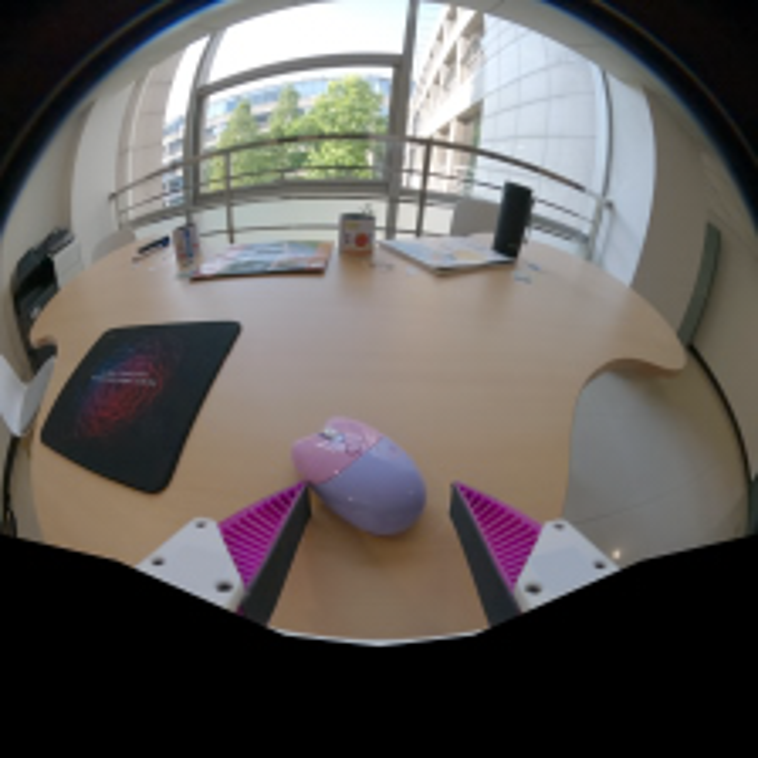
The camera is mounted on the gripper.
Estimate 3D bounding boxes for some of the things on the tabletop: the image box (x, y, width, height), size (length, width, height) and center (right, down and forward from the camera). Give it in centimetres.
- pink and purple mouse: [291, 416, 135, 119], [8.8, 5.5, 3.8], [-1.2, 6.8, 19.1] cm

